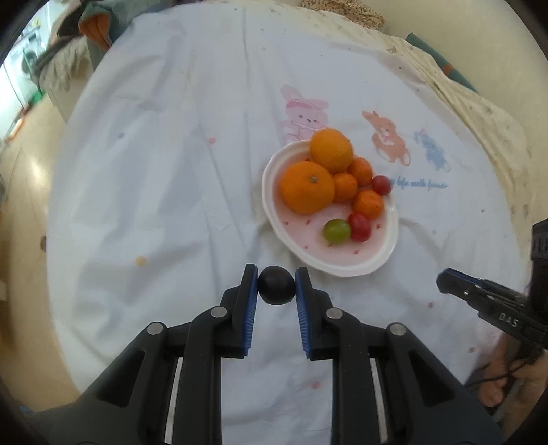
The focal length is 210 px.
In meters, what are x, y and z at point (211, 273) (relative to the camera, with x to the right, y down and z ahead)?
(-0.061, 0.051, 0.191)

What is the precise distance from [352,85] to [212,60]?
31.7cm

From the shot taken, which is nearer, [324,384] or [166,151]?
[324,384]

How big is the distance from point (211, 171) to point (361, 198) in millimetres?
193

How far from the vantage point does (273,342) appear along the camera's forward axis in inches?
7.26

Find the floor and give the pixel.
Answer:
(20, 178)

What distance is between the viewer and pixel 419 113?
45.0 centimetres

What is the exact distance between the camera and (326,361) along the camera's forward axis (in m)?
0.187

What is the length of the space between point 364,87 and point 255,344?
560mm

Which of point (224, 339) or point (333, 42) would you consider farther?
point (333, 42)

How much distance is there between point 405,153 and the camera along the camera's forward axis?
1.152 feet

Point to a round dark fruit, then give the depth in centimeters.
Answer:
[276,284], 10.9 centimeters

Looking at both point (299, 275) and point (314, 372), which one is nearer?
point (299, 275)

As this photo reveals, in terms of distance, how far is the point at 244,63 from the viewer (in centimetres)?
32.1

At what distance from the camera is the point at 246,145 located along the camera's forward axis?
264 mm

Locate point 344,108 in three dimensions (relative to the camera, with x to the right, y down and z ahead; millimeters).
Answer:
(134, -216, 352)

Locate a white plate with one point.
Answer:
(349,261)

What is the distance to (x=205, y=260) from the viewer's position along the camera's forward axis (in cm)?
19.3

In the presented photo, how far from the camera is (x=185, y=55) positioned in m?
0.292

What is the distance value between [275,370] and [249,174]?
22.2 centimetres
